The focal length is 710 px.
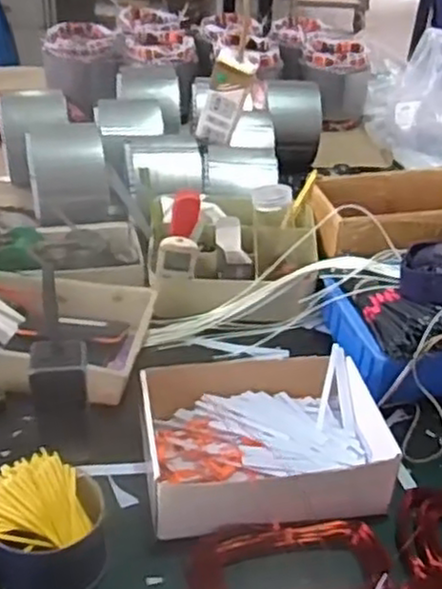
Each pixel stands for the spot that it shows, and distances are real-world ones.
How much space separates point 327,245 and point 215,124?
0.274m

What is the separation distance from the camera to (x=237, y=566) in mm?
619

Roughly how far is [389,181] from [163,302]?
1.301ft

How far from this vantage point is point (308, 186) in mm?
1056

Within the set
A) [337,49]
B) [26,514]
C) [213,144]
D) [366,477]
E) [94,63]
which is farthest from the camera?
[337,49]

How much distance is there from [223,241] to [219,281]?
0.057 m

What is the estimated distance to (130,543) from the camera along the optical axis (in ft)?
2.137

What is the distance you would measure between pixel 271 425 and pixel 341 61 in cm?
104.7

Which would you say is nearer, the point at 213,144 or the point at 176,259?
the point at 176,259

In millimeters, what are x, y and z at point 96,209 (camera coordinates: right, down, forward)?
(-199, -135, 1162)

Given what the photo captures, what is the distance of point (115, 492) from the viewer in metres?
0.731

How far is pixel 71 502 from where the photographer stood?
25.06 inches

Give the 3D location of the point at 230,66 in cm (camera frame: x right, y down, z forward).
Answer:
(1.4, -32.3, 102.5)

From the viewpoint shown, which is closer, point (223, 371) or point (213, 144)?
point (223, 371)

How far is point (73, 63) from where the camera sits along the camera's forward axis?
147.3 centimetres

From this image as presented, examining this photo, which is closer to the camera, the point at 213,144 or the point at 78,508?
the point at 78,508

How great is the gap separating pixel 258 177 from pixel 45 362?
1.668 ft

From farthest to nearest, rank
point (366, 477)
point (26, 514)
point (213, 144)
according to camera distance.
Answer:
point (213, 144)
point (366, 477)
point (26, 514)

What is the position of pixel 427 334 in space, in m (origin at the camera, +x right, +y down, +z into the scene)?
(0.238, 0.046, 0.802)

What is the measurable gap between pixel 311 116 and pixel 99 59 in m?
0.444

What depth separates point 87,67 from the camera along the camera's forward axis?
1471 mm

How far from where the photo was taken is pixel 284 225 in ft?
3.379

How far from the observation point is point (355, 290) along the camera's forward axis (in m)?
0.904
